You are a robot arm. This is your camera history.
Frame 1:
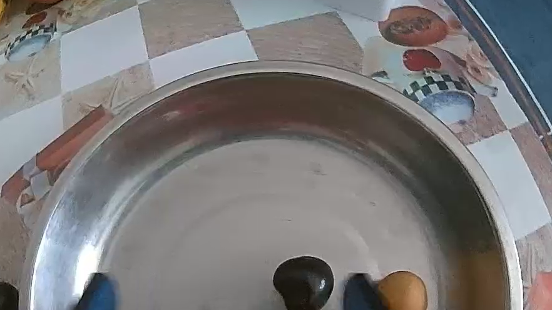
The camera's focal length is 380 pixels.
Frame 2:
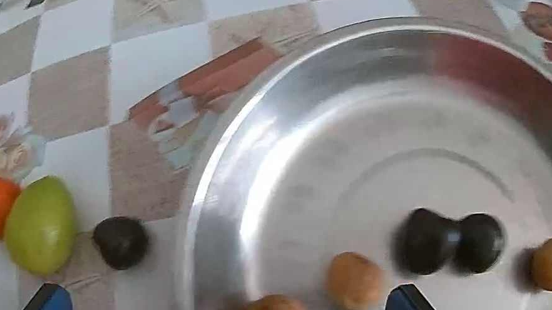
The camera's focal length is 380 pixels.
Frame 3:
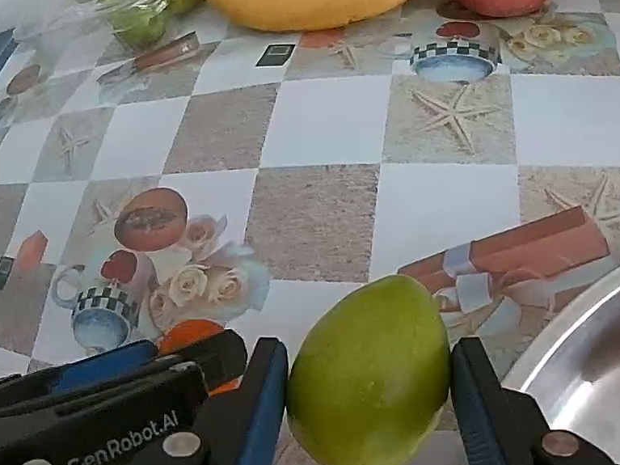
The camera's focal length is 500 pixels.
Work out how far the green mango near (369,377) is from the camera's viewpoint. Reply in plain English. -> I'd estimate 10.7 centimetres.
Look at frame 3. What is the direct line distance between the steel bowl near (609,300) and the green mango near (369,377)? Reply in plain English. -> Approximately 10.0 centimetres.
